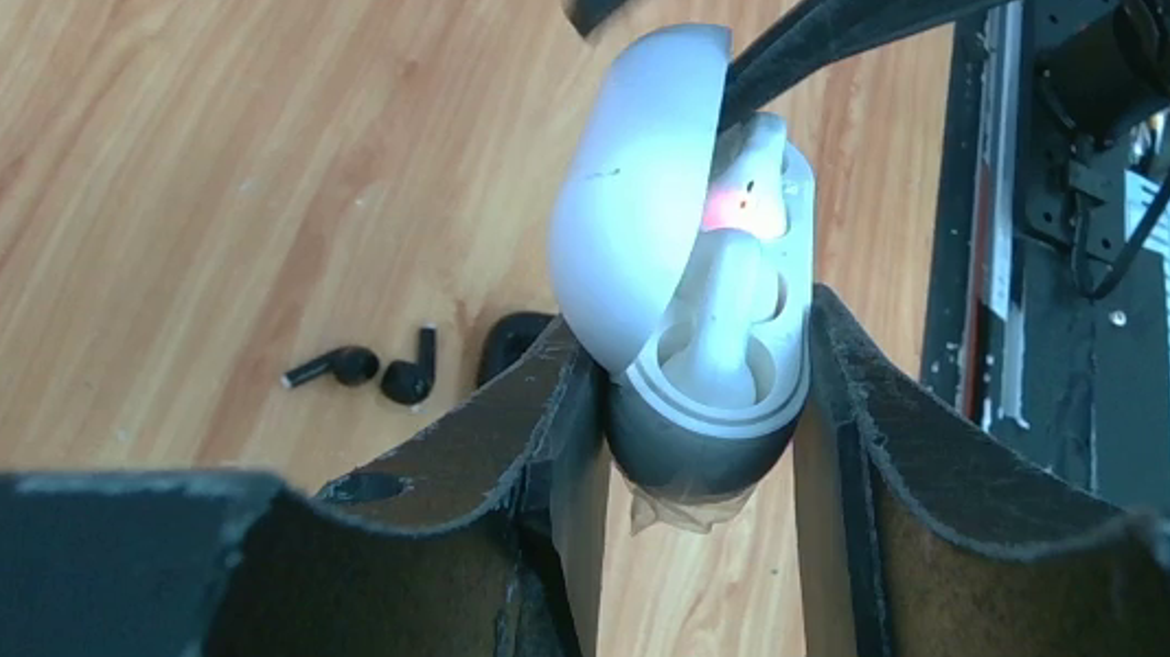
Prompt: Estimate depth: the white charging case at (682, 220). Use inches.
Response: Approximately 4.1in.

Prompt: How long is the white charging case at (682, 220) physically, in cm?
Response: Approximately 6.2cm.

